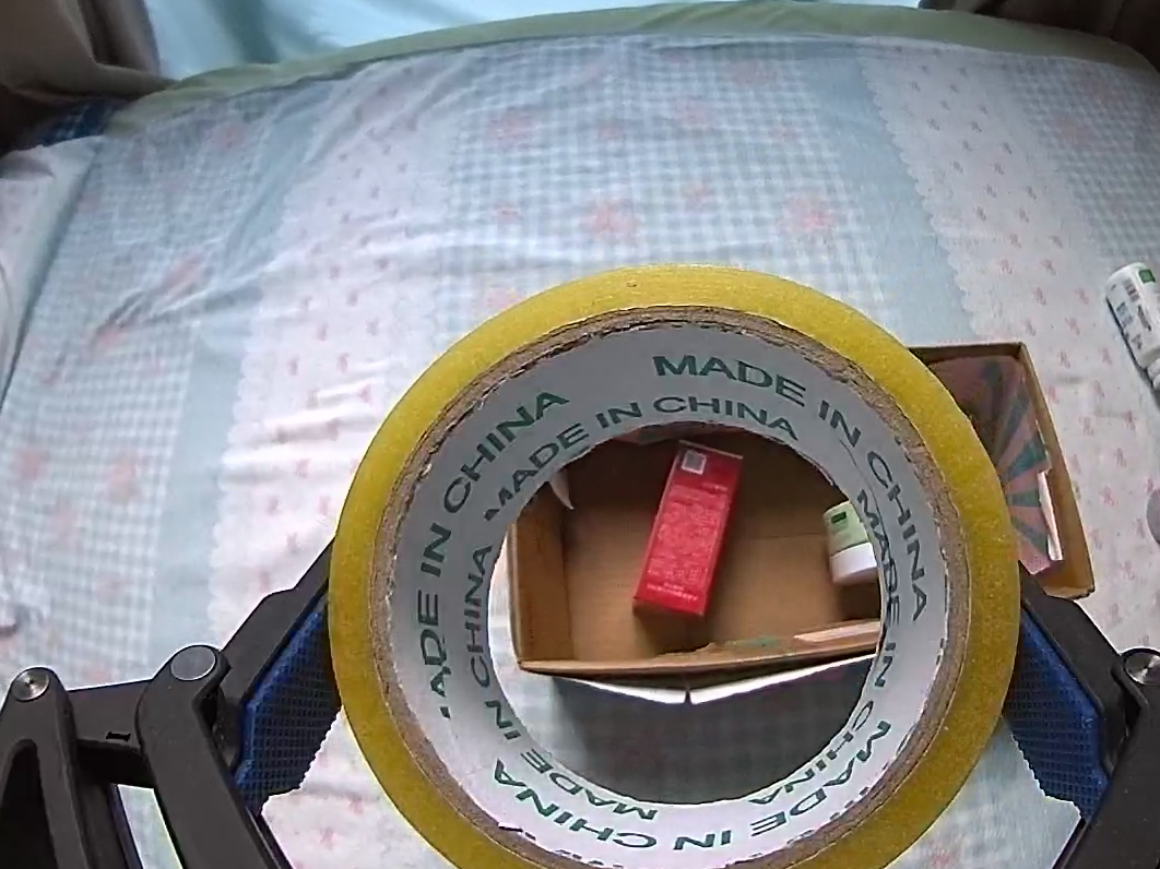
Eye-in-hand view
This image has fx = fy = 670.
Q1. how wide would u say the red carton is
Tell me briefly.
A1. About 41mm across.

Q2. Depth of the brown cardboard box seen at x=773, y=612 from the viewer? Answer in a sentence.
A2. The brown cardboard box seen at x=773, y=612 sits about 392mm away.

Q3. the depth at the yellow tape roll? Tell me briefly.
A3. 94mm.

Q4. Say the depth of the red carton. Tell me briefly.
A4. Estimated at 380mm.

